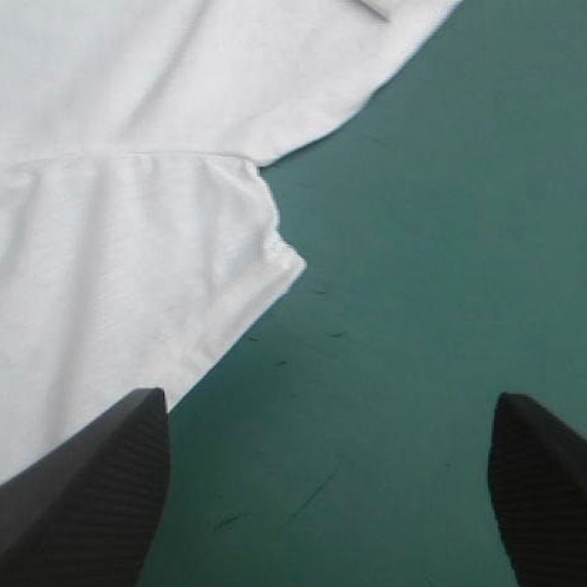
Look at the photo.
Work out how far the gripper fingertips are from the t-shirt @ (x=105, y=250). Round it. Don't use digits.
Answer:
Twenty centimetres.
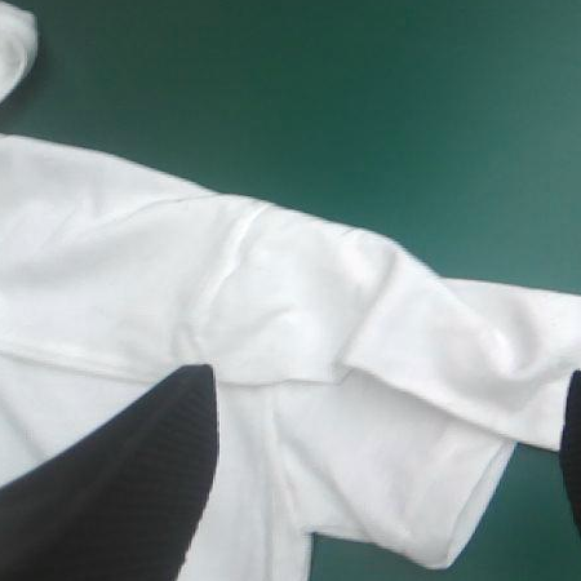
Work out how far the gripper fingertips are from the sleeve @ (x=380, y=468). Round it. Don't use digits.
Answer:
Fourteen centimetres.
